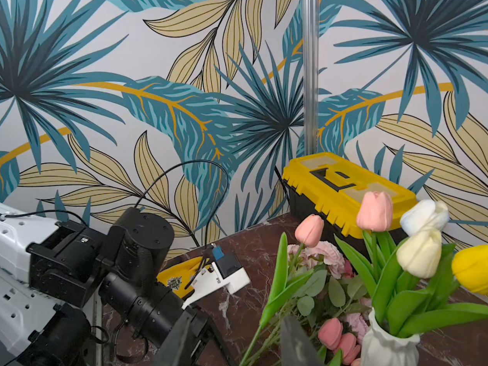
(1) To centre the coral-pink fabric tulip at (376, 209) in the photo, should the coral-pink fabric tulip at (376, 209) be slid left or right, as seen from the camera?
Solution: left
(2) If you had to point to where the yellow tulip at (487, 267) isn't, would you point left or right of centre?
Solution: left
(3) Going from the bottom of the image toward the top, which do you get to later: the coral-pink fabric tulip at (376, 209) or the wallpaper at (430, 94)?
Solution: the wallpaper
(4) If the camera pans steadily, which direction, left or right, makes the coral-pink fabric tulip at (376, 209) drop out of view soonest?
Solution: left
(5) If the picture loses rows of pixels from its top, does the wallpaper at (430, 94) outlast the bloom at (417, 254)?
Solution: no
